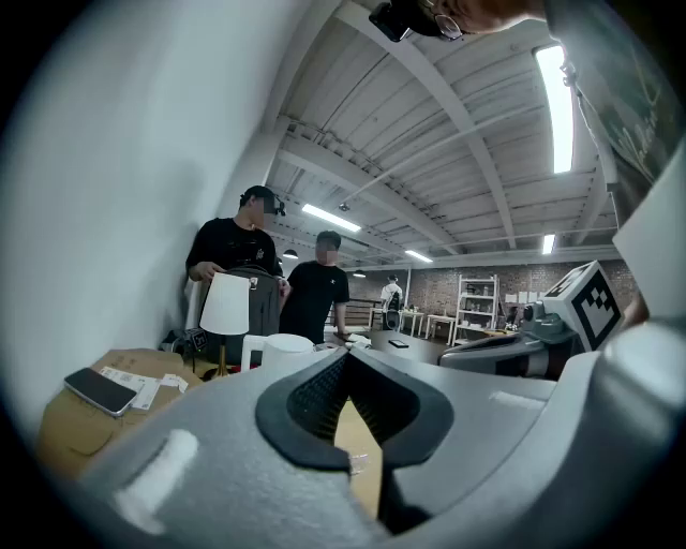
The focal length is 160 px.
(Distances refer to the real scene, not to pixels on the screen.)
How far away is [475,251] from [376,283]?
3174 millimetres

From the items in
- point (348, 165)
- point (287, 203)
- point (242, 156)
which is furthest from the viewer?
point (287, 203)

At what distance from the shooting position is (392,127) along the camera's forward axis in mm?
1365

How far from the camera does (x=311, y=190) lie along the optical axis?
280.9 cm

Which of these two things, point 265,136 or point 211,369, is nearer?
point 211,369

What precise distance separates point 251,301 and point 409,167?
241.9 cm

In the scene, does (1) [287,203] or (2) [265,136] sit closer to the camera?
(2) [265,136]

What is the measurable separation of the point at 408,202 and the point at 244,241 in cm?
275.9

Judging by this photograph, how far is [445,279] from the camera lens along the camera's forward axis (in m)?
4.468

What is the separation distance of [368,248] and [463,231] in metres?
2.578

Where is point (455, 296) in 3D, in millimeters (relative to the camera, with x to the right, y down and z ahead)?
(3238, 692, 4153)

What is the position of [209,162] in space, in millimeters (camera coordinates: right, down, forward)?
(-629, -518, 539)

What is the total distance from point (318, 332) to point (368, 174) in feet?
7.198

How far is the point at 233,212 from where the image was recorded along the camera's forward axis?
3.500 feet

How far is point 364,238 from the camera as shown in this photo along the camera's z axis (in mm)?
4364

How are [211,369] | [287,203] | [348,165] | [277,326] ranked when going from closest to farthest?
1. [211,369]
2. [277,326]
3. [348,165]
4. [287,203]

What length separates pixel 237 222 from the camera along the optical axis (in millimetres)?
789

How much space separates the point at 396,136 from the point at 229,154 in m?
1.704

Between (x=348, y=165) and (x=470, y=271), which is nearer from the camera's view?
(x=348, y=165)

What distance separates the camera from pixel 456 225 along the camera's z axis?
3.093 metres

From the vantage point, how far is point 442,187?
6.951 ft

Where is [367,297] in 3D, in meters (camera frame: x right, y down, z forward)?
(0.767, 0.816, 5.238)

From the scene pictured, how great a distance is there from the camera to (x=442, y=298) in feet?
14.565
